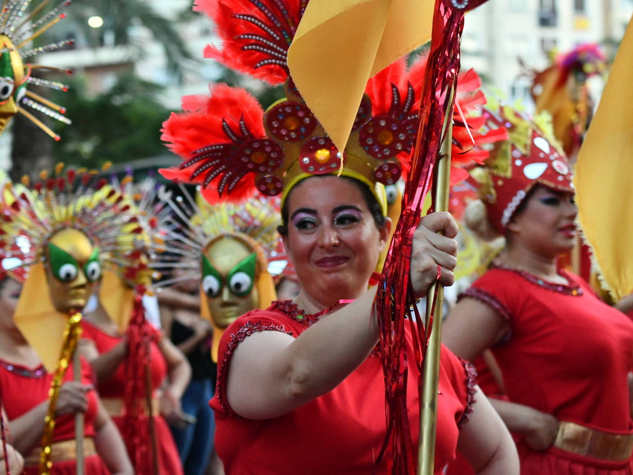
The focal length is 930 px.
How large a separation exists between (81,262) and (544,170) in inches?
99.8

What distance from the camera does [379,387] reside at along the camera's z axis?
2.55m

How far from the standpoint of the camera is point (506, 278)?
401cm

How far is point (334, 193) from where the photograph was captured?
2.74 m

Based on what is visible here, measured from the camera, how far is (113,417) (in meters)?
6.35

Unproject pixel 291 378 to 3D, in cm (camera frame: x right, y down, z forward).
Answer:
(-6, 34, 220)

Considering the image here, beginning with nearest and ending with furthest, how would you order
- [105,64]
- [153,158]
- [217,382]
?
[217,382] → [153,158] → [105,64]

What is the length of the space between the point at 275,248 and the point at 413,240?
326cm

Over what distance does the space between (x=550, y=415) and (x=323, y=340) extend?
2.02 meters

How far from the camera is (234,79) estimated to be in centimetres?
1701

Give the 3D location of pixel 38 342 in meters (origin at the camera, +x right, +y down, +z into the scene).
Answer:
(-1.44, 0.54, 4.79)

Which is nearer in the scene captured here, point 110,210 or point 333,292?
point 333,292

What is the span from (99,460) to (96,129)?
1414cm

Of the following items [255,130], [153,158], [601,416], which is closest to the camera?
[255,130]

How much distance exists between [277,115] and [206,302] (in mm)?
2438

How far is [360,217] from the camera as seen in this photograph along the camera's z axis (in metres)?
2.74

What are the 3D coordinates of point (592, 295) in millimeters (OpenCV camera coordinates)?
(1220, 258, 4109)

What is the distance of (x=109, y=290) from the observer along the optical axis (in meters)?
6.31

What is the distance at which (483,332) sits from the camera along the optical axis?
3.84m

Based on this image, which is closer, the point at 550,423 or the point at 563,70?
the point at 550,423

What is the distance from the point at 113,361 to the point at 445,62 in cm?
462

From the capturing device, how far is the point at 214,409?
2.66m

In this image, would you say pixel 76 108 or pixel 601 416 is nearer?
pixel 601 416
